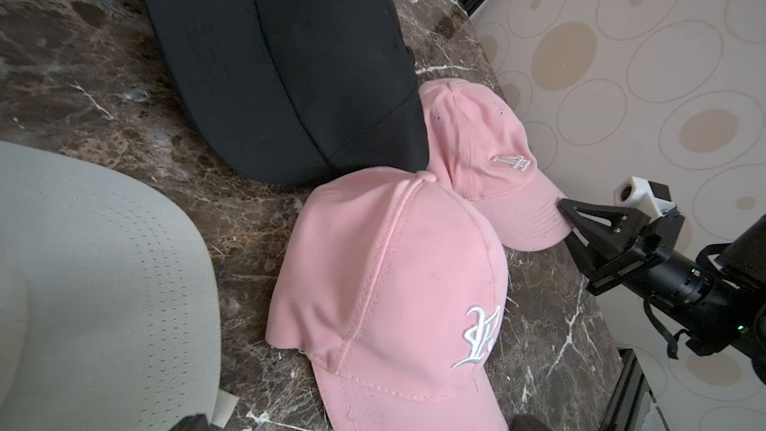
> After a quarter turn clockwise, is the white brim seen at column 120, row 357 below or above the close black cap seen at column 289, row 57?
Above
> With one ping from a sonar on the camera, would it pick up the echo off the close black cap seen at column 289, row 57 after the one off the white brim?
Yes
> Which side of the white brim, left or right from the camera's view, is nearer to the close black cap seen at column 289, row 57 for a hand to reach in?
Right
> Sorting items by how far they are from the camera, closest first, does the close black cap seen at column 289, row 57 come after the white brim?
Yes
> If someone viewed this photo upside down, would the pink cap seen at column 391, row 292 look lower than the white brim to them?
Yes
